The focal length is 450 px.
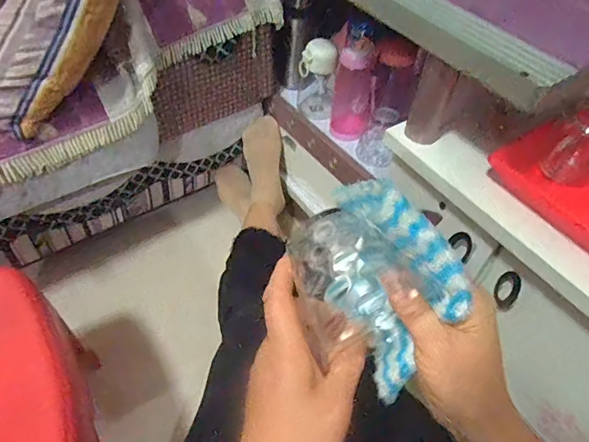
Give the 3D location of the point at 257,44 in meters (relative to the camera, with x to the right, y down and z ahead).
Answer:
(-0.070, -0.336, 0.854)

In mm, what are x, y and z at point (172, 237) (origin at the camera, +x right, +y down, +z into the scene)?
(-279, 38, 1020)

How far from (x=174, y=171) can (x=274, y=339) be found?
740 millimetres

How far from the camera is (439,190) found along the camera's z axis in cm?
63.1

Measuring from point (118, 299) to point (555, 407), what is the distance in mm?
844

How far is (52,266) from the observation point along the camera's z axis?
88.6 centimetres

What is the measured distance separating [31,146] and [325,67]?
0.517 metres

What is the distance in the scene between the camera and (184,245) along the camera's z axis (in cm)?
103.5

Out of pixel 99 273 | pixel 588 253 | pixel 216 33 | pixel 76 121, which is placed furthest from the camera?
pixel 99 273

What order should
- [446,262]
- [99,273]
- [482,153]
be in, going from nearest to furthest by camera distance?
[446,262] < [482,153] < [99,273]

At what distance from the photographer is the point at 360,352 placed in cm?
27.6

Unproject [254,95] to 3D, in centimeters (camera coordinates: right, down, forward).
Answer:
(-8.4, -26.5, 94.7)

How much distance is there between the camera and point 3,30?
58.8 cm

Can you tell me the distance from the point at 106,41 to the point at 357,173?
0.476m

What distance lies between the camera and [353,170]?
2.821 ft

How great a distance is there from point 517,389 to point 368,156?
465 millimetres

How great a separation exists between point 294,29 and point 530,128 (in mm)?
537

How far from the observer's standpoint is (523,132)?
55.9 cm

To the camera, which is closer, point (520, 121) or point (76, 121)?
point (520, 121)

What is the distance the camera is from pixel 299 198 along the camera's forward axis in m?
1.018

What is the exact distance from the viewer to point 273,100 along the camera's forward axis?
986mm

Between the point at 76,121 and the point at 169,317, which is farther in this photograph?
the point at 169,317
